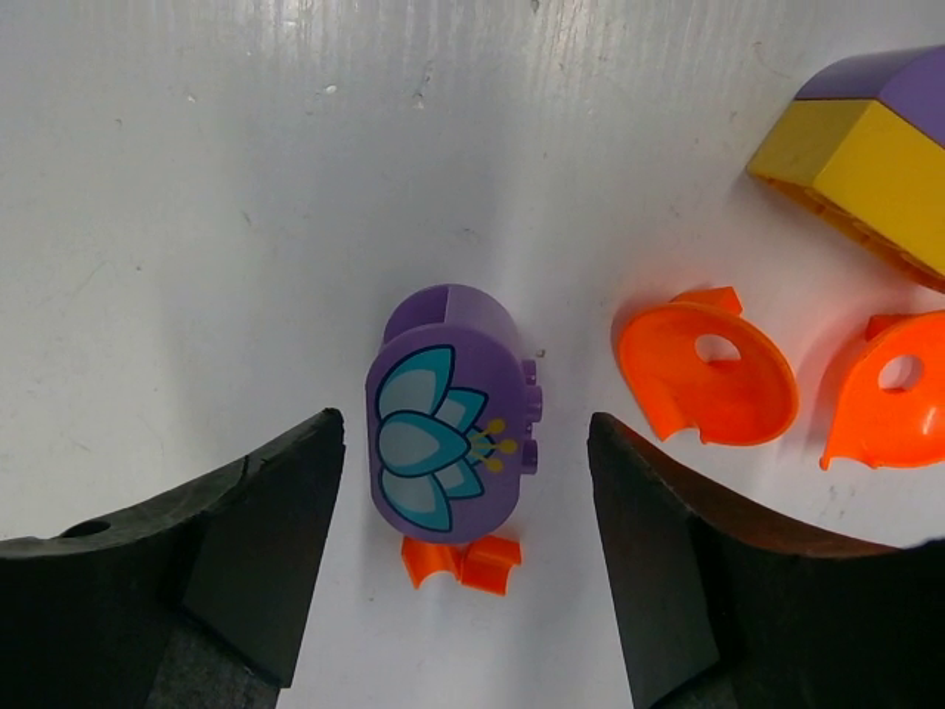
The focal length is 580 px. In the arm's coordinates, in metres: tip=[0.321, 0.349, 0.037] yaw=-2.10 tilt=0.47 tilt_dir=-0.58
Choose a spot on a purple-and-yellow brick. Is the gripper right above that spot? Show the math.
Purple-and-yellow brick: pixel (880, 135)
Spot straight below the gripper: (463, 423)
Gap right in the picture ≈ 0.084 m
Gap up in the picture ≈ 0.070 m
Picture right, in the arm's axes = (cos(yaw), sin(yaw)) = (cos(-2.10), sin(-2.10)) = (-0.505, -0.863)
Picture up, in the arm's axes = (-sin(yaw), cos(yaw)) = (0.863, -0.505)
Move = gap right * picture right + gap up * picture up = 0.084 * (-0.505, -0.863) + 0.070 * (0.863, -0.505) = (0.018, -0.108) m
Goal = tip + move = (0.321, 0.349) + (0.018, -0.108) = (0.339, 0.241) m
Length of the move = sqrt(0.018^2 + (-0.108)^2) = 0.109 m
Lined up (within 0.02 m)? 0.109 >= 0.02, so no
